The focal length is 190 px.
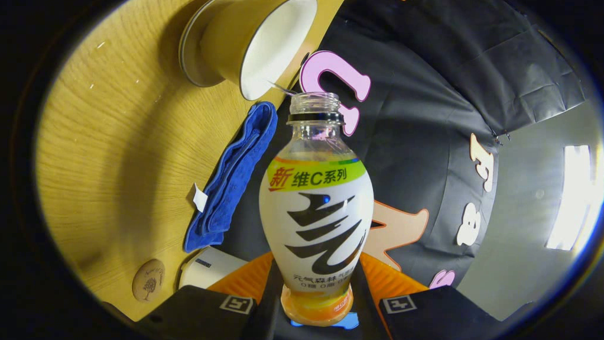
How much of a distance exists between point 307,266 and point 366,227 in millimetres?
42

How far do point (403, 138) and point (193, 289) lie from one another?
92.9cm

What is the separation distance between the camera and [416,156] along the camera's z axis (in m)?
0.776

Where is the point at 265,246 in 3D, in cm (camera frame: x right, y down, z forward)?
(-14.8, 33.4, 67.5)

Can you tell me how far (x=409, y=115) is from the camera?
798 millimetres

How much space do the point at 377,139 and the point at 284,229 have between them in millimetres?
790

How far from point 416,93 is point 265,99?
0.803 meters

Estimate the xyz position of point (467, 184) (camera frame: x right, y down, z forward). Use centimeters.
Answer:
(95.7, 10.2, 80.0)

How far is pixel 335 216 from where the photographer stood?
0.284 feet

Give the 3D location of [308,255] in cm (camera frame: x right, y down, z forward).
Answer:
(0.2, 5.2, 9.2)

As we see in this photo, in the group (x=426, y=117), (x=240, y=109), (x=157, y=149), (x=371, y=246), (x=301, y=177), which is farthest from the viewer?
(x=426, y=117)

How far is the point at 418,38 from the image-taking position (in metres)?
0.634

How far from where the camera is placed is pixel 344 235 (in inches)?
3.53

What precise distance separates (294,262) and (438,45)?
3.948 ft

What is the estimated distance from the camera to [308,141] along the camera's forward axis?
101mm

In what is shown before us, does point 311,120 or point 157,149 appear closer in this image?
point 311,120

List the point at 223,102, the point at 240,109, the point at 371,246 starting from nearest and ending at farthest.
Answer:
the point at 223,102 → the point at 240,109 → the point at 371,246

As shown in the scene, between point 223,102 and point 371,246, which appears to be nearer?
point 223,102

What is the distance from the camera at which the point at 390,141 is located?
2.568ft

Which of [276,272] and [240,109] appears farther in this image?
[240,109]

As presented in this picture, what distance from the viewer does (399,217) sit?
676 millimetres

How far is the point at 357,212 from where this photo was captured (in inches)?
3.57
